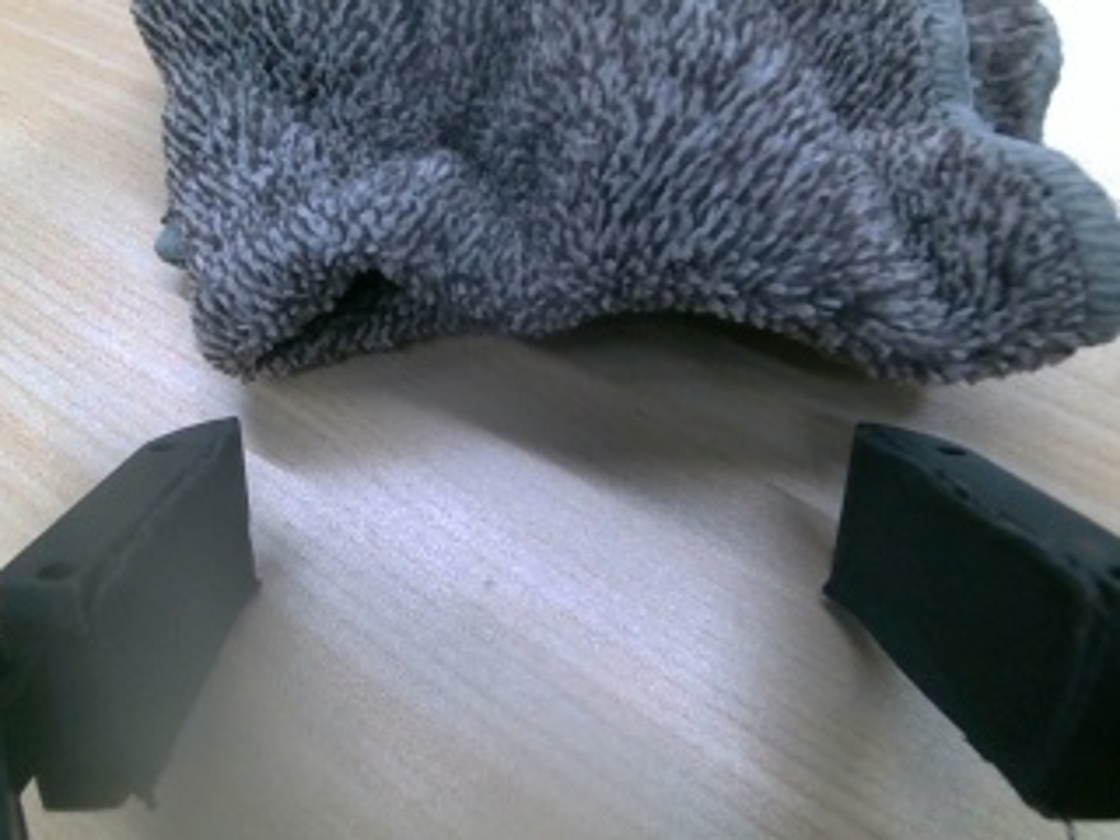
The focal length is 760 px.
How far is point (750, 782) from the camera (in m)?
0.091
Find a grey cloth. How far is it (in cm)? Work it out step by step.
Location: (519, 166)
Edge pixels: (169, 190), (1100, 190)
Apparent size = 1100 - 169 = 931 px
Actual size ~ 12.0 cm
Distance = focal length * actual size / apparent size = 760 * 12.0 / 931 = 9.8 cm
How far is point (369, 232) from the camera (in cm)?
9.6
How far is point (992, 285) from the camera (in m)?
0.090
